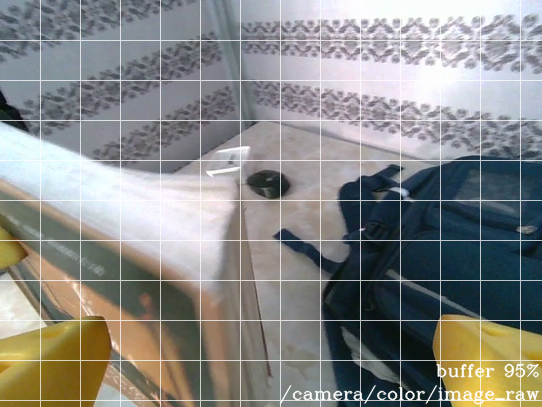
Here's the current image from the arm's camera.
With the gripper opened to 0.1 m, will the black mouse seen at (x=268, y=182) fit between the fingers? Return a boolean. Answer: True
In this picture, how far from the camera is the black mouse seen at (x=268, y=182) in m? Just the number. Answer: 0.613
